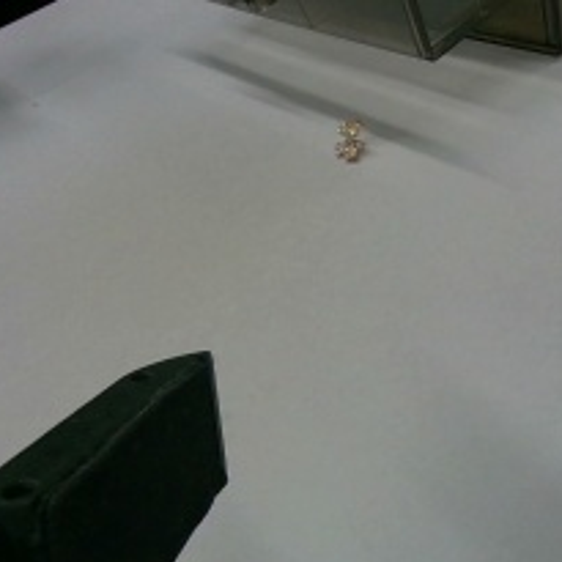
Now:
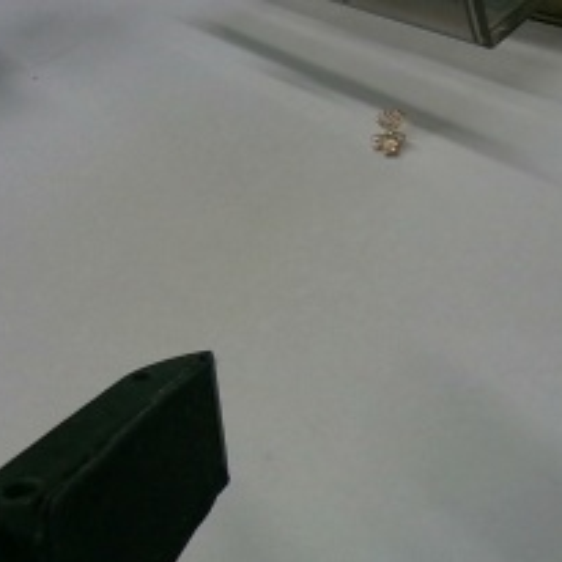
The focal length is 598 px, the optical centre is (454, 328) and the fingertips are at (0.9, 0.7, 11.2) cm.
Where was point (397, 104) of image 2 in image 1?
[358, 117]
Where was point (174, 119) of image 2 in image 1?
[160, 136]
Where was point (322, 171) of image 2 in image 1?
[290, 177]
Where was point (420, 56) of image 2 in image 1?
[383, 75]
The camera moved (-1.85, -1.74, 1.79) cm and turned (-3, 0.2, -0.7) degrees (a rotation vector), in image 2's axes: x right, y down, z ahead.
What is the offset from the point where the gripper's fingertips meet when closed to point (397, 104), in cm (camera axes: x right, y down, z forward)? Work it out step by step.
In image 1: (358, 117)
Lens distortion: small
Corrected for the turn = (358, 117) rotated by (3, -0.2, 0.7) degrees = (357, 80)
Parallax in x = 357 − 397 = -40 px
Pixels from centre = 357 − 454 = -97 px
Depth = (focal length × move right − pixels from centre × move ahead) ÷ parallax = (598 × (-1.85) − (-97) × 1.79) ÷ (-40) = (-1106.3 − (-173.63)) ÷ (-40) = -932.67 ÷ (-40) = 23.3 cm
Right of the camera = (x − centre x) × depth ÷ focal length = (397 − 454) × 23.3 ÷ 598 = -2.2 cm
Down from the camera = (y − centre y) × depth ÷ focal length = (104 − 328) × 23.3 ÷ 598 = -8.7 cm
From the fingertips = (right, down, depth) − fingertips = (-2.2, -8.7, 23.3) − (0.9, 0.7, 11.2) = (-3.1, -9.4, 12.1) cm
Between the fingers? no
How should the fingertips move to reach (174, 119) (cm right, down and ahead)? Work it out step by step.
In image 1: (160, 136)
Lens distortion: small
Corrected for the turn = (160, 136) rotated by (3, -0.2, 0.7) degrees = (154, 97)
Parallax in y = 97 − 119 = -22 px
Pixels from centre = 97 − 328 = -231 px
Depth = (focal length × move down − pixels from centre × move ahead) ÷ parallax = (598 × (-1.74) − (-231) × 1.79) ÷ (-22) = (-1040.52 − (-413.49)) ÷ (-22) = -627.03 ÷ (-22) = 28.5 cm
Right of the camera ≈ -13.5 cm
Down from the camera ≈ -10.1 cm
From the fingertips = (right, down, depth) − fingertips = (-13.5, -10.1, 28.5) − (0.9, 0.7, 11.2) = (-14.4, -10.8, 17.3) cm
Between the fingers? no
